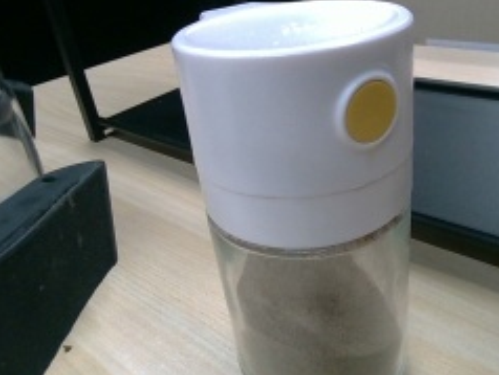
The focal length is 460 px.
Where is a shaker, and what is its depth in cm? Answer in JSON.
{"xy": [317, 313], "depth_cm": 12.5}
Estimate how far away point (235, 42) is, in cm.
10.5
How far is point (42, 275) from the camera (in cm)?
6.7
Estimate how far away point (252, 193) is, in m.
0.108
